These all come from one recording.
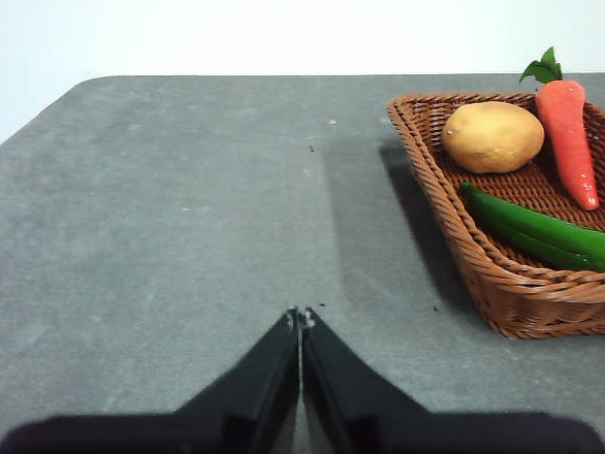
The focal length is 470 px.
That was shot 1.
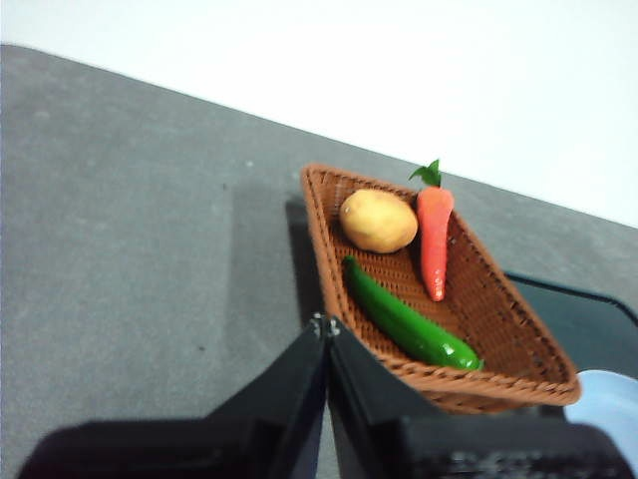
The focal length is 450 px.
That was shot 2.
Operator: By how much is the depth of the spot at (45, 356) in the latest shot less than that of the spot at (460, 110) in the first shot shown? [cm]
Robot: 13.8
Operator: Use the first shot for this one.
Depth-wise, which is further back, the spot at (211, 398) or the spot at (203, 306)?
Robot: spot at (203, 306)
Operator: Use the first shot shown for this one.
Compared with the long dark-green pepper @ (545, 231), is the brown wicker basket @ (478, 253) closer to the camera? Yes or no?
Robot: Yes
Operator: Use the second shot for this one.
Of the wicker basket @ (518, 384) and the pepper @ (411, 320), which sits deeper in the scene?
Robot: pepper
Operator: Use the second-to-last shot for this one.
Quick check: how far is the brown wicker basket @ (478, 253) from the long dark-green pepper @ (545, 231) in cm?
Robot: 8.7
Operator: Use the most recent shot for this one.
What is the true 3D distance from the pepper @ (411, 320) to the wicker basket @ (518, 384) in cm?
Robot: 8.8
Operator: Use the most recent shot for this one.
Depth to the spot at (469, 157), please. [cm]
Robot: 84.5
